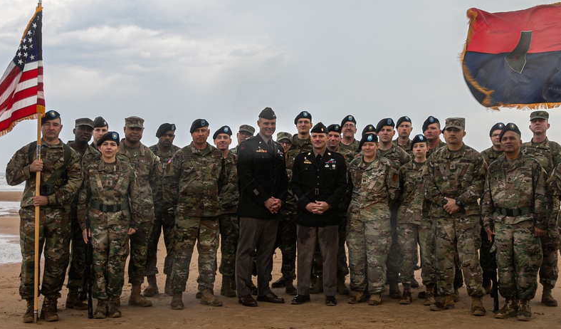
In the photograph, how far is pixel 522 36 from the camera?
6.60 meters

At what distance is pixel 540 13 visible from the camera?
6577 mm

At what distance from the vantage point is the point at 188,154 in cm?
753

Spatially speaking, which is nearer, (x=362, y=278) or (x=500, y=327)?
(x=500, y=327)

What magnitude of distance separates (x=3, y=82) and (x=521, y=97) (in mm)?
6335

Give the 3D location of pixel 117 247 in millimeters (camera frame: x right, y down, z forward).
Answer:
(-1935, 983, 6735)

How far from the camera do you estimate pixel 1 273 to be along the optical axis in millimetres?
10178

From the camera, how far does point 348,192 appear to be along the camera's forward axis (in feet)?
25.7

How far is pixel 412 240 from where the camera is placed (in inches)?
297

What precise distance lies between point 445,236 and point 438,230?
0.12 meters

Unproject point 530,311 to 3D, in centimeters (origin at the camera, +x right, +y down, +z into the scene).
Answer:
(296, 174, 654)

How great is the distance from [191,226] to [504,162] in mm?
4007

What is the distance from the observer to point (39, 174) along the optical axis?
6556 mm

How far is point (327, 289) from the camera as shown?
7484 mm

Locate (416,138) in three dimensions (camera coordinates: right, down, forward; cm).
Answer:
(195, -37, 792)

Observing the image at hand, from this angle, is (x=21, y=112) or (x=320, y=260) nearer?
(x=21, y=112)

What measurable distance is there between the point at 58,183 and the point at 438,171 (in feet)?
15.4

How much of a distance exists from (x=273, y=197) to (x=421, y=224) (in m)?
2.01

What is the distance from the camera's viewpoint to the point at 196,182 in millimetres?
7346

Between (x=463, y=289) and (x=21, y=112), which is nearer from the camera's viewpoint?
(x=21, y=112)

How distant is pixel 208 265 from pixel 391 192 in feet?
8.50
